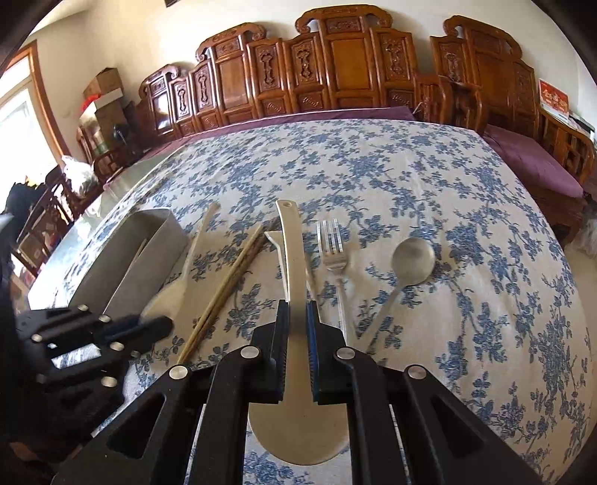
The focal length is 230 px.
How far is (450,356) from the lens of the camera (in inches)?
5.54

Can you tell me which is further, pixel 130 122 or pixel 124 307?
pixel 130 122

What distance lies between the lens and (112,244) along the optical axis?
27.4 cm

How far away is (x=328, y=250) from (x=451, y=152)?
1.177 feet

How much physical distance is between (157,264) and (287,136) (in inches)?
16.98

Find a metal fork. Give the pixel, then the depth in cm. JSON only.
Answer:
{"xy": [333, 254], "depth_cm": 23.8}

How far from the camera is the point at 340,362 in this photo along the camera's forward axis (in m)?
0.074

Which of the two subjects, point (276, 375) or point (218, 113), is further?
point (218, 113)

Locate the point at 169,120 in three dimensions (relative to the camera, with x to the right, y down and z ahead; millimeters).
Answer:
(-979, -1011, 1360)

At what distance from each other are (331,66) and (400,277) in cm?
121.9

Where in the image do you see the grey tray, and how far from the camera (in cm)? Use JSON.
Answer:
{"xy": [123, 257], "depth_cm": 29.5}

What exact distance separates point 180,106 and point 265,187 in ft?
5.060

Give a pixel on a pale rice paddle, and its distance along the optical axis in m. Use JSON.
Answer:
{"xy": [291, 254], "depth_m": 0.135}

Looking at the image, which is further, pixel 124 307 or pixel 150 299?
pixel 150 299

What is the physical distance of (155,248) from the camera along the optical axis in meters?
0.243

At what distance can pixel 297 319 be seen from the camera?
0.119 metres

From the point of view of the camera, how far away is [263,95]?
1104mm

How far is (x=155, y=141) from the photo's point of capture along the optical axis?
4.908 ft

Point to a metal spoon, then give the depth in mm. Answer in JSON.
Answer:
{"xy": [412, 257], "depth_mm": 199}

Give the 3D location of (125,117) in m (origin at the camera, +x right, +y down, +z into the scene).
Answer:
(-1.523, -1.195, 1.350)

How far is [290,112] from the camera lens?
1.130m
